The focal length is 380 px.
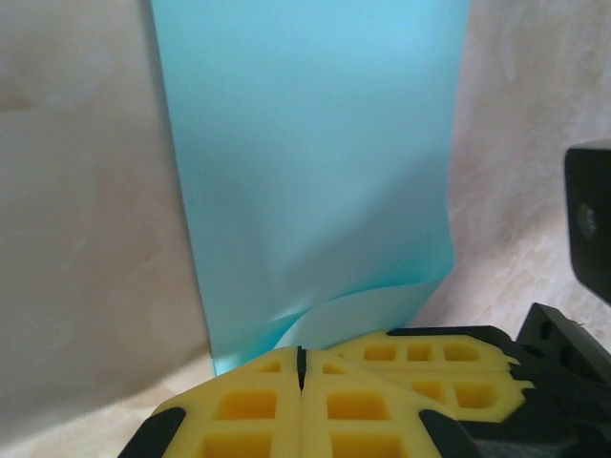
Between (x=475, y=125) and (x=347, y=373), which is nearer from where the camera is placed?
(x=347, y=373)

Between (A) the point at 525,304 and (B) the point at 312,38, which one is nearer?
(B) the point at 312,38

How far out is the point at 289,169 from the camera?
94mm

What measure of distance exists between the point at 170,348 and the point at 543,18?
0.558 feet

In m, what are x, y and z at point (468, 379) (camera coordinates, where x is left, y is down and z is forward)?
(-0.045, 0.039, 0.099)

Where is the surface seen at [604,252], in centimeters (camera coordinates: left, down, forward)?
(-8.0, 0.5, 9.7)

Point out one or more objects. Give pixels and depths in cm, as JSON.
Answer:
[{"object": "turquoise paper", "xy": [305, 162], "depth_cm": 9.6}]

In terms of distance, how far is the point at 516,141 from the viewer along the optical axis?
0.157m

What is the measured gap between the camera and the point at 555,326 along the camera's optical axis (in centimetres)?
12.5

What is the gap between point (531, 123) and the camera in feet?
0.523

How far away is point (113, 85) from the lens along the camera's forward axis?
0.216 feet

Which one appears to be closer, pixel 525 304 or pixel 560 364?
pixel 560 364

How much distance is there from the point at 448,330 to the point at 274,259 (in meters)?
0.067

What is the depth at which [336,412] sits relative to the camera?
73 mm

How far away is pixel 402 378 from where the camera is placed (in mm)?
101

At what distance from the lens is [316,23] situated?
0.085m

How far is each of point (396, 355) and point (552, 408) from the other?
0.136 feet

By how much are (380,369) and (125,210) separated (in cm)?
8.0
